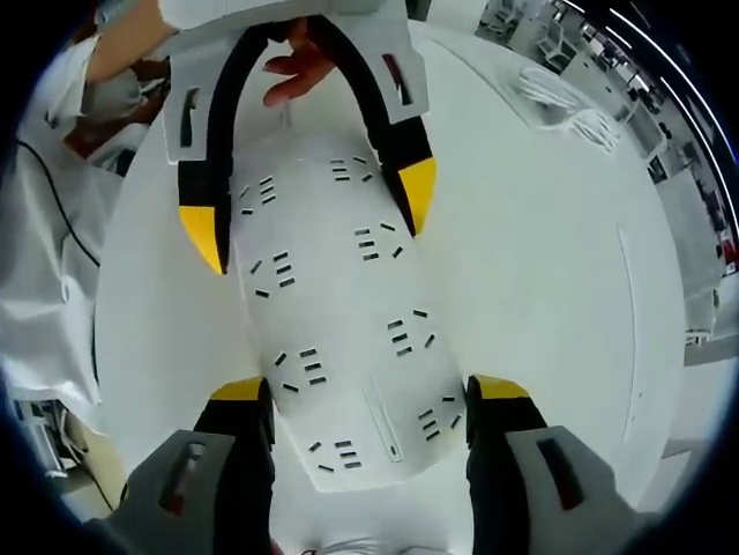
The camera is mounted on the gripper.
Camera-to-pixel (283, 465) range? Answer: Approx. 10.9 centimetres.
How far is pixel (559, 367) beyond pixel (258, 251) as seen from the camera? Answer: Approx. 2.5 centimetres.
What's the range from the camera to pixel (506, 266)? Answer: Approx. 15.3 centimetres.
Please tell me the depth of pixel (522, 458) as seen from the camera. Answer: Approx. 4.2 centimetres.
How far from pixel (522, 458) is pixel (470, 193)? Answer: Approx. 16.7 centimetres.
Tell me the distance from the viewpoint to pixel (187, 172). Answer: Approx. 8.1 centimetres.
